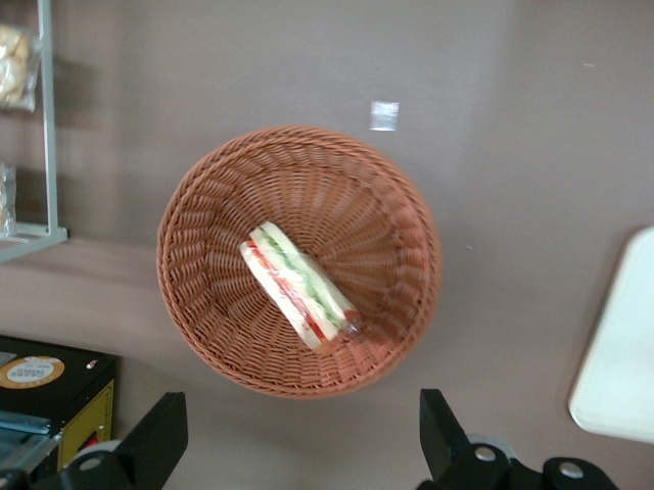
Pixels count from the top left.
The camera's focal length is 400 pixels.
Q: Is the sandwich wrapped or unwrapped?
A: The sandwich is wrapped in clear film.
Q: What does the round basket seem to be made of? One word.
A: Wicker
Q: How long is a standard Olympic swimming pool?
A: A standard Olympic swimming pool is 50 metres long.
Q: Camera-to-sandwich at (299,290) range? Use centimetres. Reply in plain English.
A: It's 37.6 cm away.
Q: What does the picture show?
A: A view from above of a round woven basket holding a sandwich on a grey surface, with a black gripper at the bottom edge.
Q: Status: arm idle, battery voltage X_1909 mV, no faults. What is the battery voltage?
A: The battery voltage is X_1909 mV.
